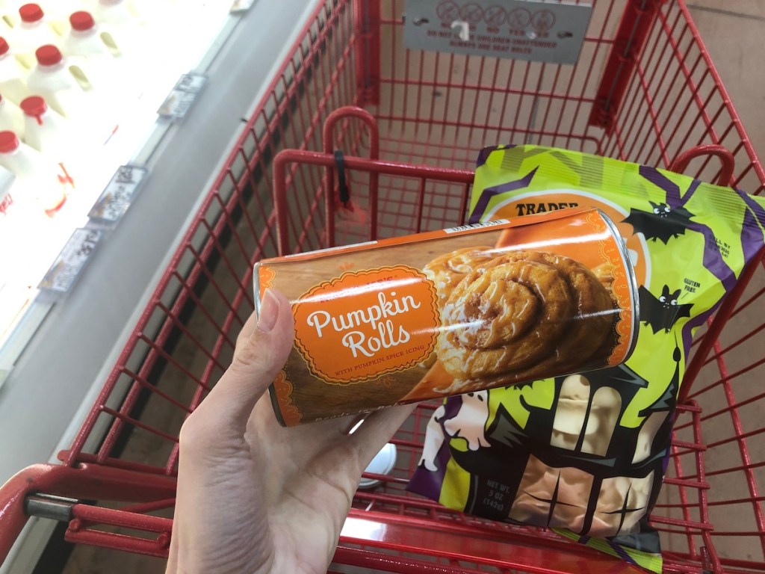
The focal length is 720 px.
Q: Longest visible extent of the cardboard can at pixel (453, 313)?
A: about 7.5 inches
